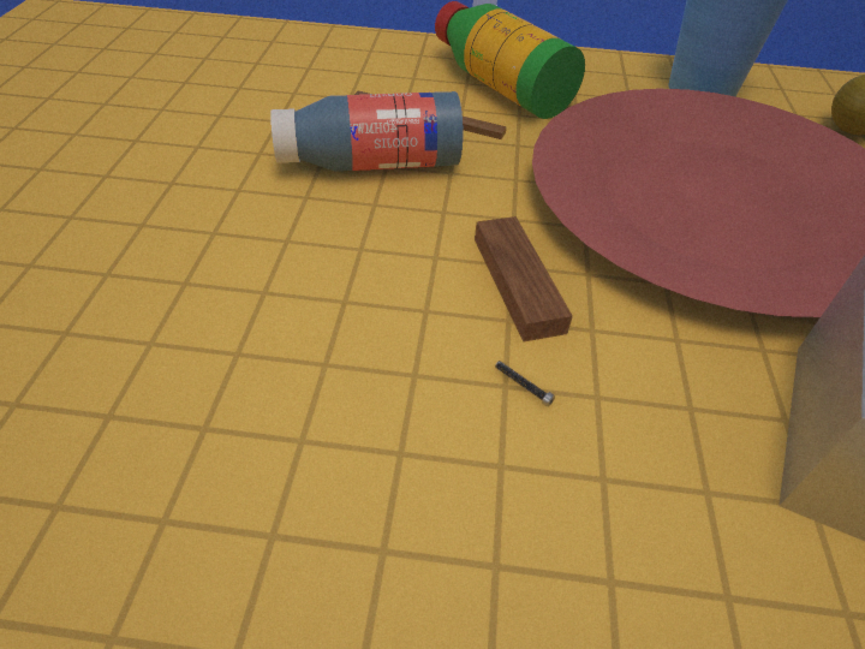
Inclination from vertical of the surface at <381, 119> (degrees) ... 49
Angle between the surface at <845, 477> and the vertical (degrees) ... 0
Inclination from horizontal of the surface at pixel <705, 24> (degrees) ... 84
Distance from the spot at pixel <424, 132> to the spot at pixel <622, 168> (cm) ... 13
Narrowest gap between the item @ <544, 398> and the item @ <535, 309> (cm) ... 2
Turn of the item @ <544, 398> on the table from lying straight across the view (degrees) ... 43
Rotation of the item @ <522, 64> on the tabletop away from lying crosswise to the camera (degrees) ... 54
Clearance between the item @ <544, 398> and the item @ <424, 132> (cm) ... 15
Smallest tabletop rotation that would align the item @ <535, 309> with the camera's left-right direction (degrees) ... 75
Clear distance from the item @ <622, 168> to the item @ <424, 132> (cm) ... 4
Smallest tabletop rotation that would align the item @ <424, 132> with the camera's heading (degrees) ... 79
